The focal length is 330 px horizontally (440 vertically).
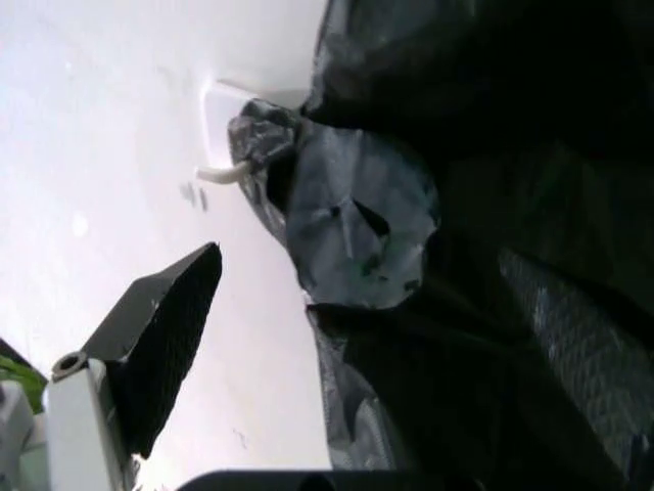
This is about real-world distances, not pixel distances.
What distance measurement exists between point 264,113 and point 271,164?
0.03 meters

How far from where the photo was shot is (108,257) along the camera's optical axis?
41.9cm

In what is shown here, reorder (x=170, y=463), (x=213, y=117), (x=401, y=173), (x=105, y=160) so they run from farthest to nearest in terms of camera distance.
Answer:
(x=170, y=463)
(x=105, y=160)
(x=213, y=117)
(x=401, y=173)

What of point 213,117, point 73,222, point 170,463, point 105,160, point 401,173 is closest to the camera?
point 401,173

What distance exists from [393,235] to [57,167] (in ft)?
1.39

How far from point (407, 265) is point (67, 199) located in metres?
0.44

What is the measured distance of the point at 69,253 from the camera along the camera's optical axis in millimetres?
477

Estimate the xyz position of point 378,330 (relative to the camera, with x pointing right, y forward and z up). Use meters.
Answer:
(0.025, 0.155, -0.028)

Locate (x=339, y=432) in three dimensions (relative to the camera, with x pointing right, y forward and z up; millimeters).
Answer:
(7, 159, -66)

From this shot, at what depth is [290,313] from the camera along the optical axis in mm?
279

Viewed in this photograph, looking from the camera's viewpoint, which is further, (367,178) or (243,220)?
(243,220)

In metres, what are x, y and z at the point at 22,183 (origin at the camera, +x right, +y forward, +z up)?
(-0.413, 0.451, 0.067)

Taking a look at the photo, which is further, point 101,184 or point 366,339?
point 101,184

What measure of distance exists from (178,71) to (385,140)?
17.2 cm

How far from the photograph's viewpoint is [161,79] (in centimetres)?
24.3

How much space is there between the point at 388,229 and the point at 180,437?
583 mm

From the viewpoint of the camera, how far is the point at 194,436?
0.55 meters

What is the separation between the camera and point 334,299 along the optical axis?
0.507 feet

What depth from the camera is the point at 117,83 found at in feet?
0.89

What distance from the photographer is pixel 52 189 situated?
1.370 feet

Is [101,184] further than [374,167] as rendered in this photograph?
Yes

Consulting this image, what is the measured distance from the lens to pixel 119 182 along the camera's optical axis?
33.5 centimetres

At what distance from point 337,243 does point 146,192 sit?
0.818ft
